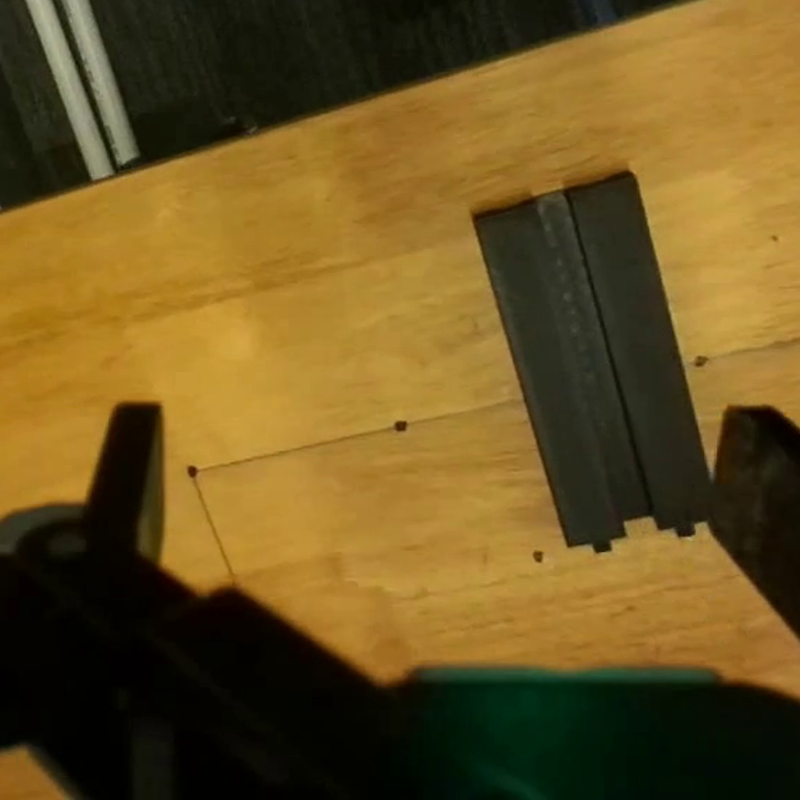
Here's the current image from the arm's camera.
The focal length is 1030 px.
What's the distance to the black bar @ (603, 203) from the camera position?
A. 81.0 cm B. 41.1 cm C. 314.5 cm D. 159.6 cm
B. 41.1 cm
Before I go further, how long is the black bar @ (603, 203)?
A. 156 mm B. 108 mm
A. 156 mm
